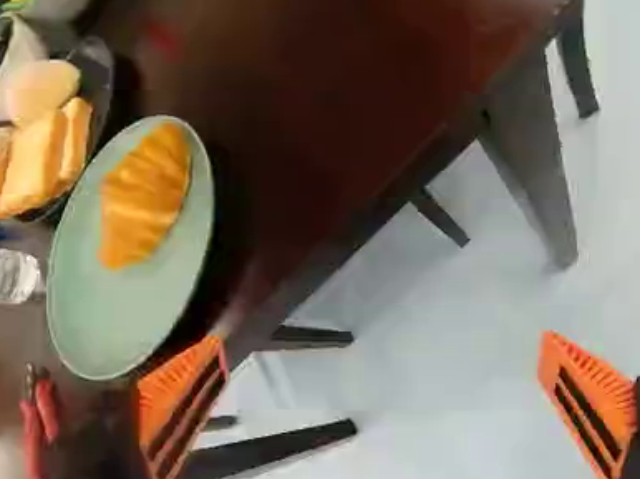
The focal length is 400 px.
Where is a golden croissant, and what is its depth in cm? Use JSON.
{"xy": [143, 198], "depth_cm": 32.6}
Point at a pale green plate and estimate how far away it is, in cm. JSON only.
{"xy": [110, 302], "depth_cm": 37.2}
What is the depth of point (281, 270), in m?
0.284
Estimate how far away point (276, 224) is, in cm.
29.8
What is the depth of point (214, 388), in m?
0.172
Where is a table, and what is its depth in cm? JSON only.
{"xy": [330, 33], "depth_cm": 31.6}
